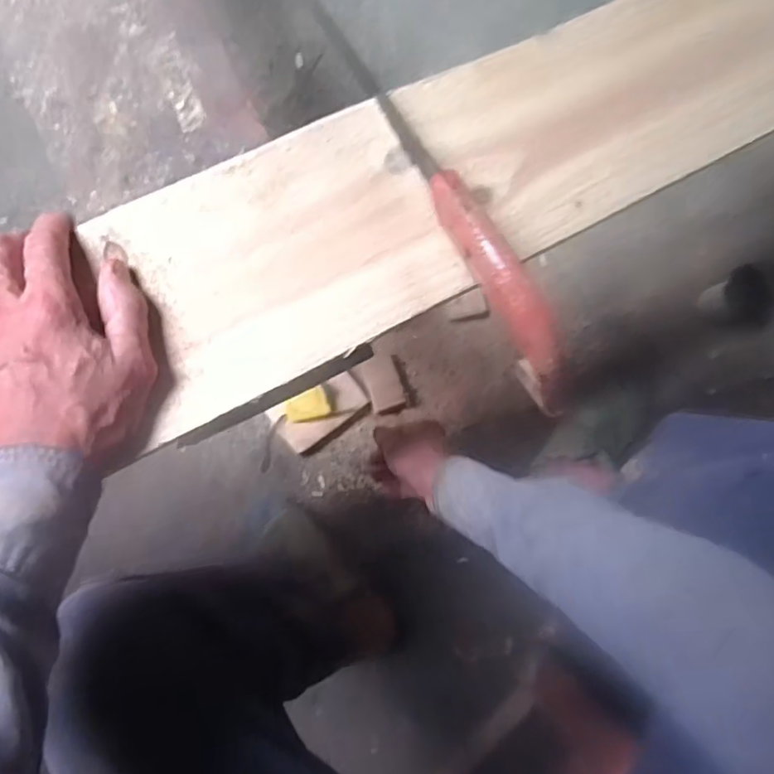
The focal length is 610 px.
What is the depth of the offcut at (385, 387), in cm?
84.1
